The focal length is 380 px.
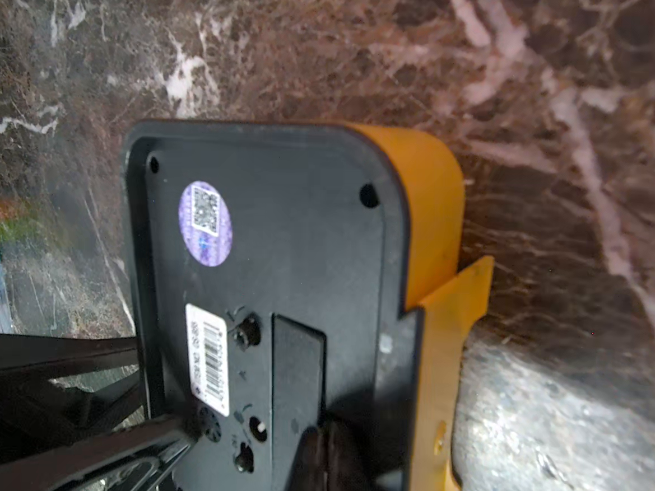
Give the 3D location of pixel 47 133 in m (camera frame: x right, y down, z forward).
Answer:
(-0.179, -0.067, 0.235)

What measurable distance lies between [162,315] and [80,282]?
16.3 centimetres

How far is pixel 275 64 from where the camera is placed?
0.414 feet

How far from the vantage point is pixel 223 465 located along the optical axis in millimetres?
129

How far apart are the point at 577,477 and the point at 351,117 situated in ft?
0.362

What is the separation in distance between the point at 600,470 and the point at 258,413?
0.090m

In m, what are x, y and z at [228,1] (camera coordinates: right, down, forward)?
(-0.035, -0.082, 0.131)

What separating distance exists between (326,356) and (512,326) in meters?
0.050

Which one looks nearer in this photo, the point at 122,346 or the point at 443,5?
the point at 443,5

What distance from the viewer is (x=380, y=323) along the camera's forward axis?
0.075 metres

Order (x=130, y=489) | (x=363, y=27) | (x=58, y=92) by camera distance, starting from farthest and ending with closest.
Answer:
1. (x=58, y=92)
2. (x=130, y=489)
3. (x=363, y=27)

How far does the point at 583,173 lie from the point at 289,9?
3.75 inches

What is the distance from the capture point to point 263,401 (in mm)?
110

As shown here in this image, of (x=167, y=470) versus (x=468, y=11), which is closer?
(x=468, y=11)

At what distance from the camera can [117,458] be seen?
11.9 centimetres

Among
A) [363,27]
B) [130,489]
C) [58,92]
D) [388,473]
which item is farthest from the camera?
[58,92]

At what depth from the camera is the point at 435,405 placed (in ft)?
0.274

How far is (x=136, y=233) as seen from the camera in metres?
0.125

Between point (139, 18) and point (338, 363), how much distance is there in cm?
16.3

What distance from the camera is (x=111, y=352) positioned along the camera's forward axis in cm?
14.6

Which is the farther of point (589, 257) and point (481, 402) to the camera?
point (481, 402)

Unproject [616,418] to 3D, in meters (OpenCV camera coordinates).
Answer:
(0.070, 0.039, 0.094)

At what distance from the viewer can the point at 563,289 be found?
0.307 ft
